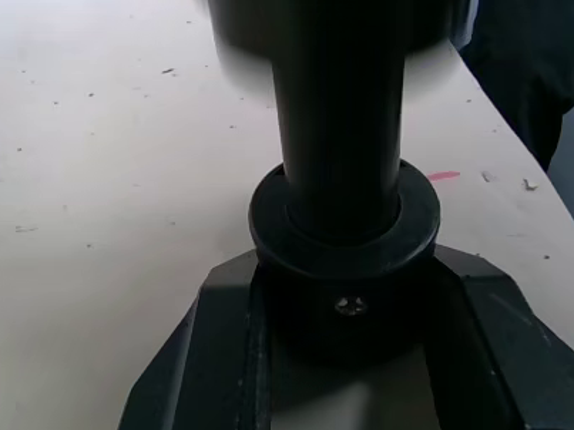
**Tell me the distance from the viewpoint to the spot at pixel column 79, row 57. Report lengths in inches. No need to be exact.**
6 inches

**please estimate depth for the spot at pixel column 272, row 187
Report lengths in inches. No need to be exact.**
3 inches

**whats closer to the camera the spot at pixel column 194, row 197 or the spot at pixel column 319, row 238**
the spot at pixel column 319, row 238

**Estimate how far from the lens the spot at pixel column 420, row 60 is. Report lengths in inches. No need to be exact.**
2 inches

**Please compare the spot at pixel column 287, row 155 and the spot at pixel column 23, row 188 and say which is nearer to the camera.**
the spot at pixel column 287, row 155

